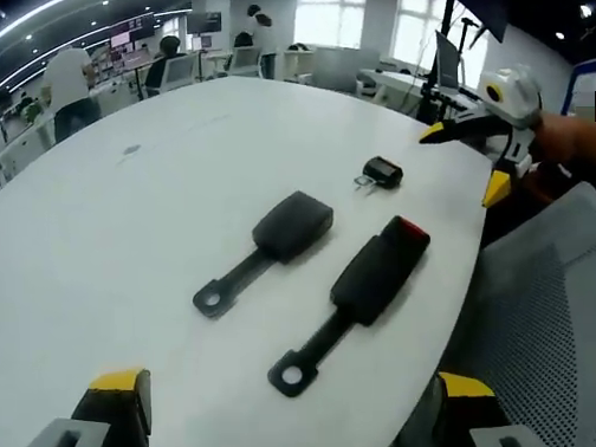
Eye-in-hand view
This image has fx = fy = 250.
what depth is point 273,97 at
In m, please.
About 0.656 m.
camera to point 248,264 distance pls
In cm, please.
The depth is 22.2 cm.
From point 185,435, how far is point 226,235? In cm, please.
It comes to 18.8 cm.
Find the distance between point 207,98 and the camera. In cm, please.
About 64.3 cm.
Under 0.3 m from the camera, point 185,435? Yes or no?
yes
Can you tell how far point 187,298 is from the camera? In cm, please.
About 18.9 cm.
